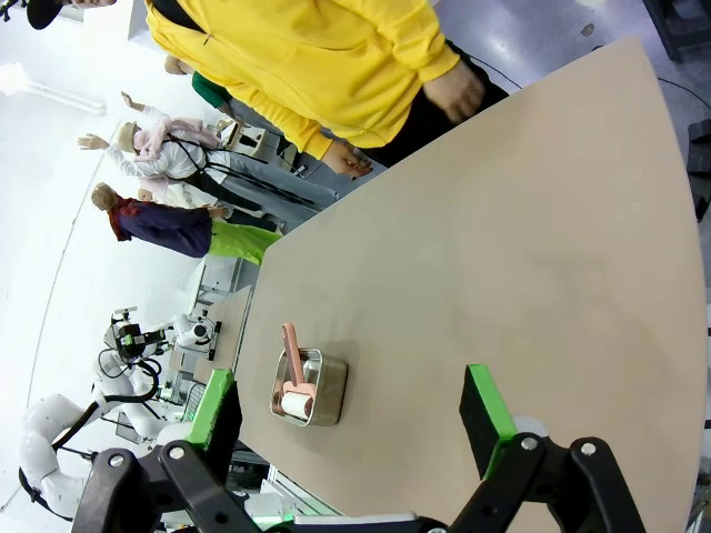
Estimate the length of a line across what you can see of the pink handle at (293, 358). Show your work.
True size ≈ 11.0 cm
Edges: (286, 322), (298, 384)
Size in the image = √((298 − 286)² + (384 − 322)²) = 63 px
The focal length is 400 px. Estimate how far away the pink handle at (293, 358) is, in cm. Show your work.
Depth = focal length × true size ÷ size in the image = 400 × 11.0 ÷ 63 = 69.8 cm
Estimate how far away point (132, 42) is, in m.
2.799
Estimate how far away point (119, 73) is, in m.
3.030
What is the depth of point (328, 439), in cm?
62.0
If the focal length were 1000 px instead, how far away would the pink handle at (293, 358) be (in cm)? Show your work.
Depth = focal length × true size ÷ size in the image = 1000 × 11.0 ÷ 63 = 174.6 cm
